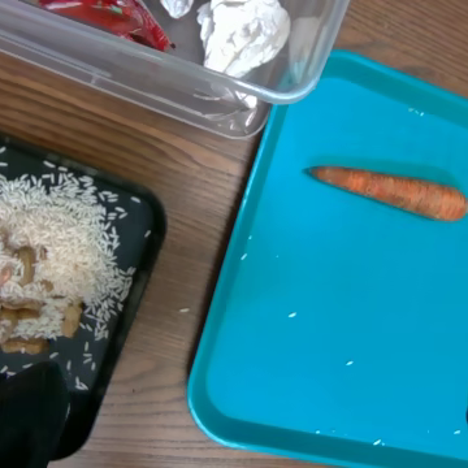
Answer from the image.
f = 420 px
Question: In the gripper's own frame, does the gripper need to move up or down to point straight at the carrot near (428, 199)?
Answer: For pointing at the carrot near (428, 199), the required vertical shift in gripper coordinates is down.

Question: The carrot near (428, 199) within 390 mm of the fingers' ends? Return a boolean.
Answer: true

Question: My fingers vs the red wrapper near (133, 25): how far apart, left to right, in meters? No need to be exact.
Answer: 0.08 m to the left, more or less.

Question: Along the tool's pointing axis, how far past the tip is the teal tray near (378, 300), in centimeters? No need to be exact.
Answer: It's 21 cm.

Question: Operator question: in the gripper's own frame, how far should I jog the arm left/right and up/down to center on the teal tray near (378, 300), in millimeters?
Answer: Go 89 mm to the right and 124 mm down.

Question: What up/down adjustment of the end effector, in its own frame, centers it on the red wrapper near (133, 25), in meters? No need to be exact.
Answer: Move 0.07 m up.

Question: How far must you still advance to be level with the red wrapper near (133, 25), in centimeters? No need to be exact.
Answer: Close to 21 cm.

